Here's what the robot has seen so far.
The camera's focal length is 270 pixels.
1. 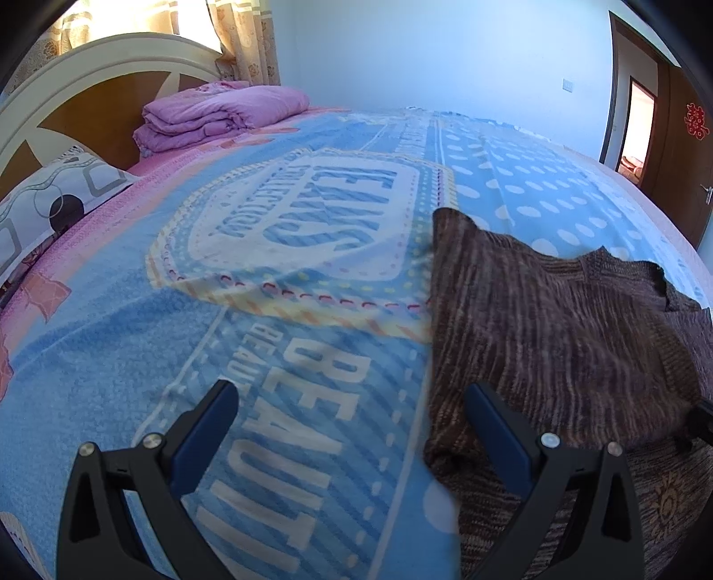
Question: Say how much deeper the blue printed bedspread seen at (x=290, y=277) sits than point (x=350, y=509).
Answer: 9.2 cm

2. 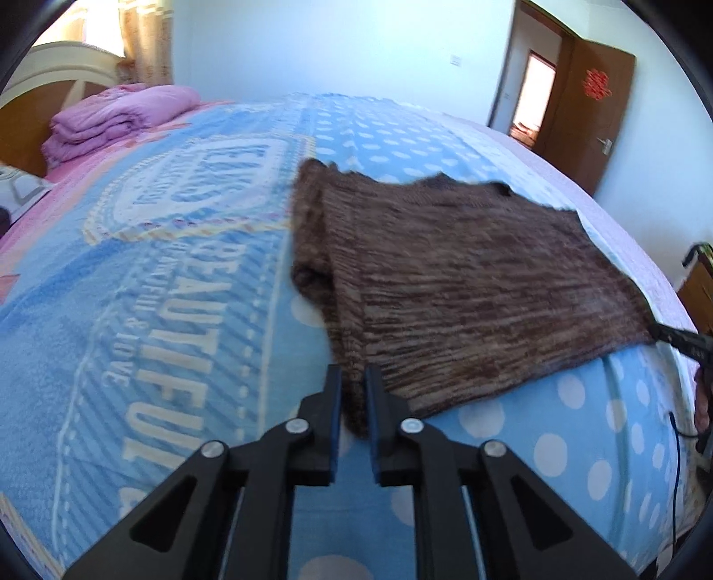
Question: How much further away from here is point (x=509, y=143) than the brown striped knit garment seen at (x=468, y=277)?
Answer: 61.7 cm

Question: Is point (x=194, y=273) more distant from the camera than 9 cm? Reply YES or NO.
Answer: YES

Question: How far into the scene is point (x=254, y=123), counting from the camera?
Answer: 46.0 cm

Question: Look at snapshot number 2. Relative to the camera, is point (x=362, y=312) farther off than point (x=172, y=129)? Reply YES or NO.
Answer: NO

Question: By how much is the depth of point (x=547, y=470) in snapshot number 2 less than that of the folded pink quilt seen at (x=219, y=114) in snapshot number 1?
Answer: 45.7 cm

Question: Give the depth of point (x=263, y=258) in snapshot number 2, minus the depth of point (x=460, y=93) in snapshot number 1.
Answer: -119.8 cm

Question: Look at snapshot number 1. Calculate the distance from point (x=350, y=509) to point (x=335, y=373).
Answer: 6.4 cm

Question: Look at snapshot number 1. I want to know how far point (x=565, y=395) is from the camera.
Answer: 9.8 cm

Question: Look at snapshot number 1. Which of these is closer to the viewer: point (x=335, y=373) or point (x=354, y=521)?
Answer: Point (x=354, y=521)

